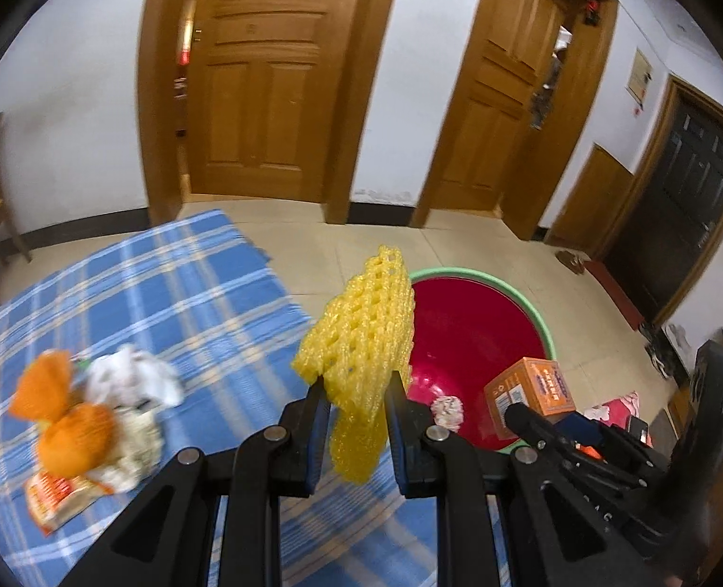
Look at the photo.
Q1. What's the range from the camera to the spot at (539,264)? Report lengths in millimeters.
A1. Roughly 1609 mm from the viewpoint.

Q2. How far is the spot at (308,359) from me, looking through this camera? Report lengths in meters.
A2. Depth: 0.122 m.

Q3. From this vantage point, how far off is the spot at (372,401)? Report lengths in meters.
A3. I'd estimate 0.110 m.

